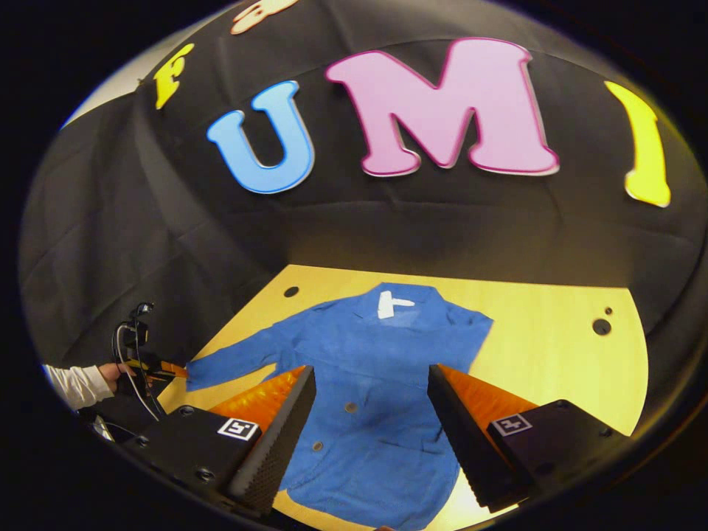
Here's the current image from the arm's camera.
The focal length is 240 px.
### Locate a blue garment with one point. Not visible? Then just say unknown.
370,391

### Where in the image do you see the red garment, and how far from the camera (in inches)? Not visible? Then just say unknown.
unknown

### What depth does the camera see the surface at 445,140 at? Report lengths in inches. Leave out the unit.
12.8

